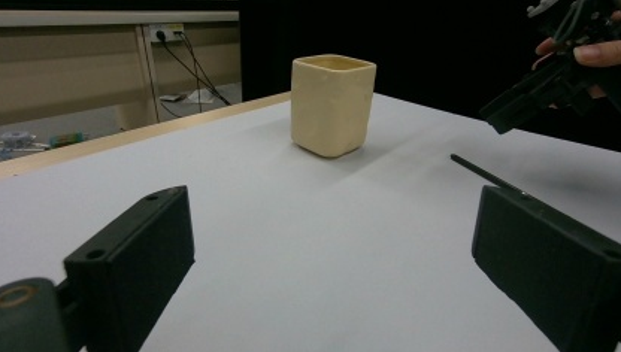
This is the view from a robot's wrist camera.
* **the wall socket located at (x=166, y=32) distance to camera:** 1444 millimetres.
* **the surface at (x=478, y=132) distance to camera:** 530 millimetres.
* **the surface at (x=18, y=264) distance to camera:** 233 millimetres.
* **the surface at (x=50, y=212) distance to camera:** 285 millimetres.
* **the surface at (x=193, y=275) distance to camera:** 236 millimetres.
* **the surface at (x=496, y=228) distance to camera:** 90 millimetres.
